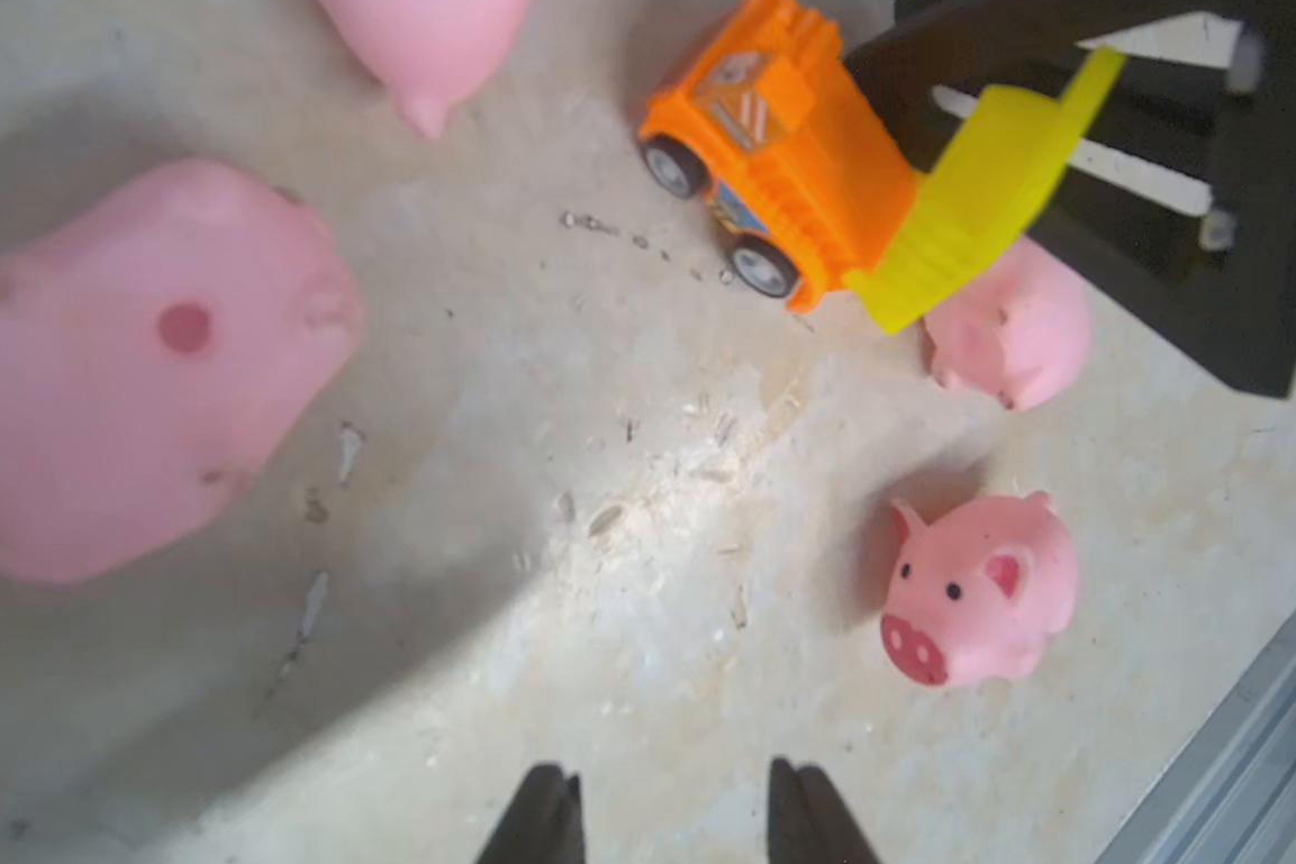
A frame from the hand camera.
1. how long is the orange truck actually, not in the image
[inches] Number only.
1.6
2. What's the distance to the orange truck from the camera position (inches)? Number only.
4.2
